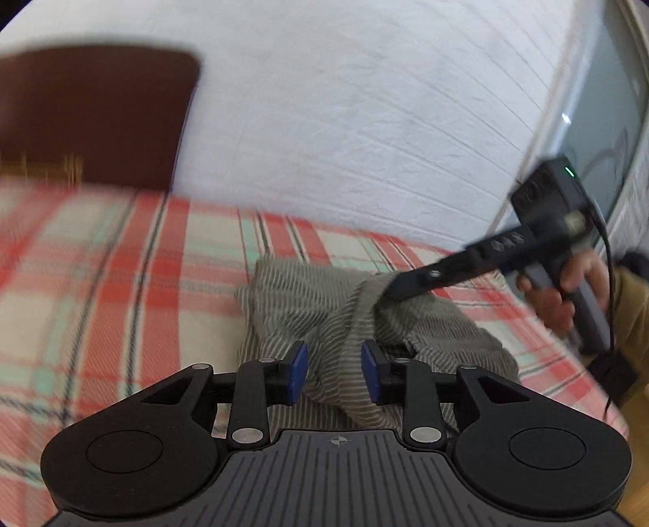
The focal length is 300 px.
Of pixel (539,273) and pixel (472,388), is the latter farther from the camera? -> No
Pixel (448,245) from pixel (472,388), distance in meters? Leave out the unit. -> 0.742
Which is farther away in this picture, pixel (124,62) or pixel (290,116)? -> pixel (290,116)
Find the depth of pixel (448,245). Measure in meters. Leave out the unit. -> 0.765
